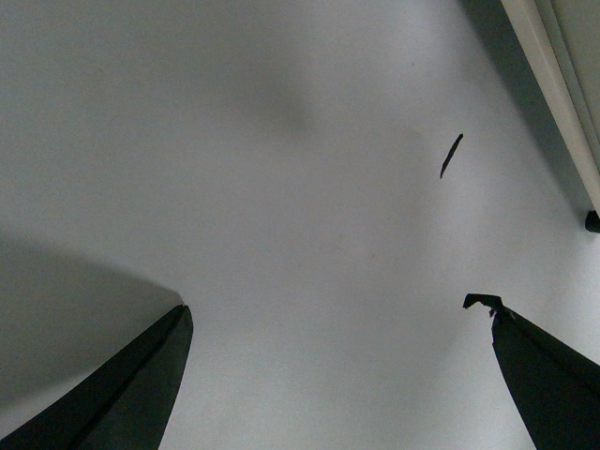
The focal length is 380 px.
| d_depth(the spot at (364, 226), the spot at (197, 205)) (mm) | 38 |
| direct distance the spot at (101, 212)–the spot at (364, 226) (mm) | 86 |
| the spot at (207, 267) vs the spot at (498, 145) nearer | spot at (207, 267) |
